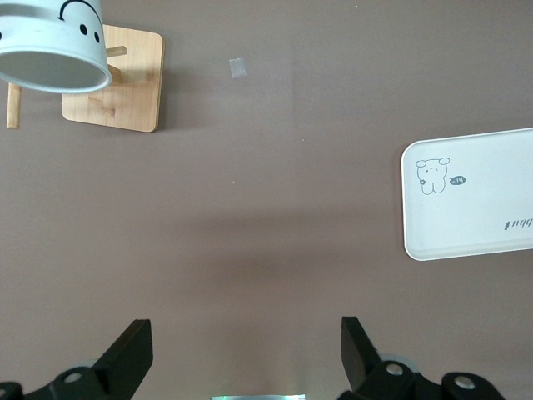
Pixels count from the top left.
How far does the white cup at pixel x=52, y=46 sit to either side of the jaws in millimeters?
Left 166mm.
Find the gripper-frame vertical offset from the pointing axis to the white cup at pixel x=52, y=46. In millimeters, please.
Up 181mm.
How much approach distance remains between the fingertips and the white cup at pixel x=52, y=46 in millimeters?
112mm.
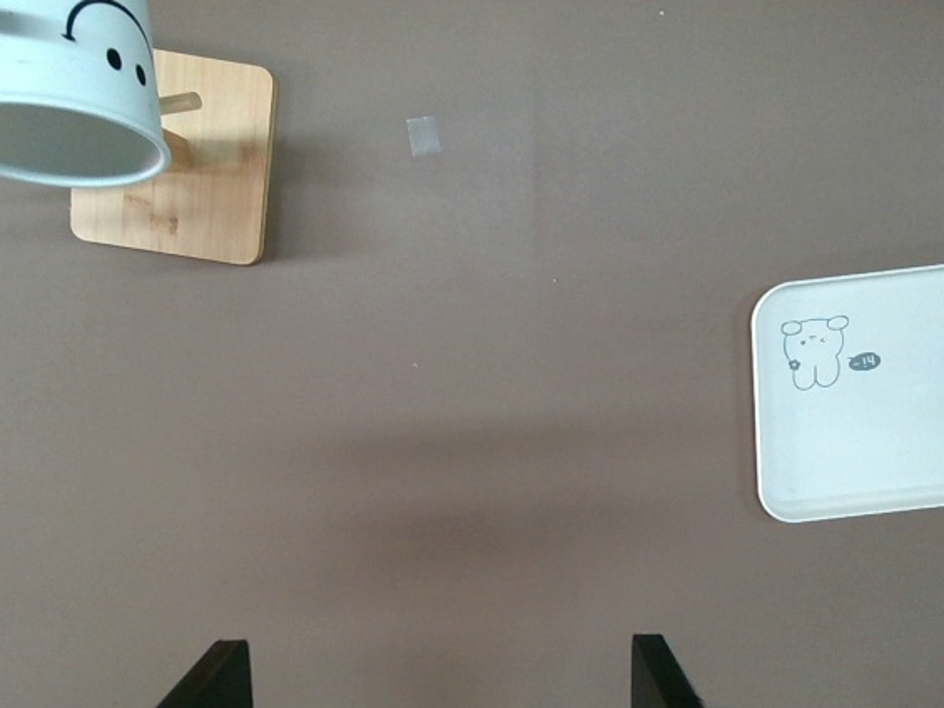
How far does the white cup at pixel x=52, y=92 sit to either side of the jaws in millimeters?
Left 166mm.
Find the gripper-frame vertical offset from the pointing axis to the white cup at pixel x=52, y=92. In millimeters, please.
Up 181mm.
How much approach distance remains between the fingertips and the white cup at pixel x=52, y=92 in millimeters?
112mm.
